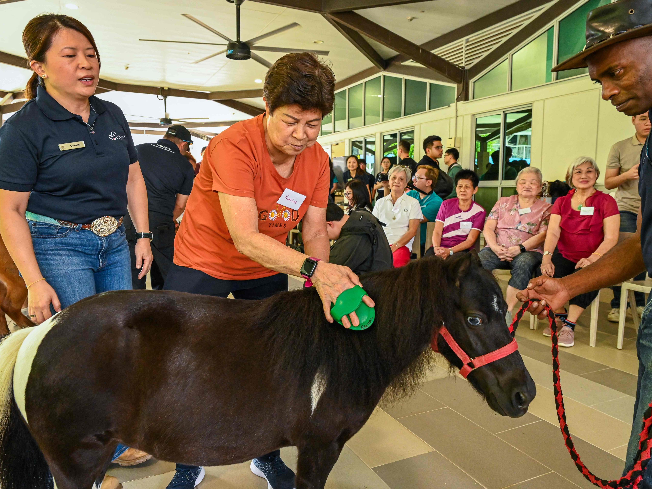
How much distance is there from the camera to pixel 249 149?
1.50 m

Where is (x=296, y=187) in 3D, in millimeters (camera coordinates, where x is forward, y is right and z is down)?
(1664, -108, -211)

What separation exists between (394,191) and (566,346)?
8.23 feet

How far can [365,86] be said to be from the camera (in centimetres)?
1257

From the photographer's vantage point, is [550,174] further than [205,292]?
Yes

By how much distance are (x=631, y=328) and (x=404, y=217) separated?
2.51m

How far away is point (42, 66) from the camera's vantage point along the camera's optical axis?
159 cm

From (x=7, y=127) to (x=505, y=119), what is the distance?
8.46m

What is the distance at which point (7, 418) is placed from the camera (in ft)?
4.21

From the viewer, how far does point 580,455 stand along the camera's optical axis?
2194 mm

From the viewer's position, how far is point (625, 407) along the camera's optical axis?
8.90 ft

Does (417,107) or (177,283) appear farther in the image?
(417,107)

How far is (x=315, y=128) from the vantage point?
1.48 m

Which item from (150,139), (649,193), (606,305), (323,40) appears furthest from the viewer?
(150,139)

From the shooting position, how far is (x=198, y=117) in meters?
18.8

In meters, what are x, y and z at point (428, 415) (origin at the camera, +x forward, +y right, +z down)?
(2.64, 0.60, 1.01)

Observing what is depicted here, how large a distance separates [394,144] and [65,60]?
34.8 feet

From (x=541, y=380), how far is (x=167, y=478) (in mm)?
2503

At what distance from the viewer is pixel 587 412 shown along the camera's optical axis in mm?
2651

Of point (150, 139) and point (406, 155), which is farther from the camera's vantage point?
point (150, 139)

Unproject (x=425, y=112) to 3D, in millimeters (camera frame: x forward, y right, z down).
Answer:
(10268, 2283, -3037)

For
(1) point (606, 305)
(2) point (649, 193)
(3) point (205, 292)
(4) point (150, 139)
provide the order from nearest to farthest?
(2) point (649, 193) < (3) point (205, 292) < (1) point (606, 305) < (4) point (150, 139)

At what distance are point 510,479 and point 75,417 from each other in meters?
1.78
